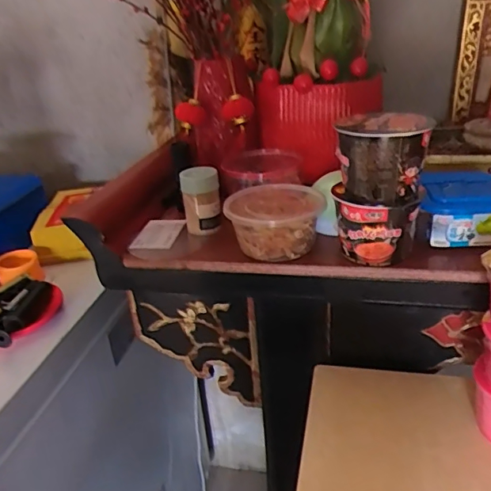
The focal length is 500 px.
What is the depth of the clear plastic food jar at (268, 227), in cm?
59.6
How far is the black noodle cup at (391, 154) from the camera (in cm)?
51.5
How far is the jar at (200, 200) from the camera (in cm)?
64.6
